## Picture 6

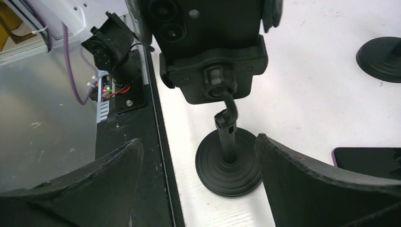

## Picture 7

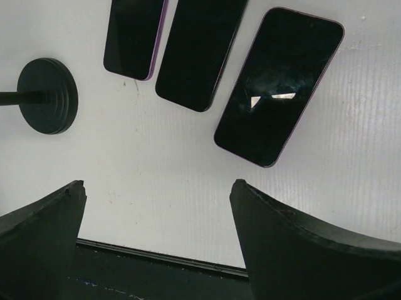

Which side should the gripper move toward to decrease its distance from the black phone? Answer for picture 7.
left
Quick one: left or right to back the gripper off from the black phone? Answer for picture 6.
left
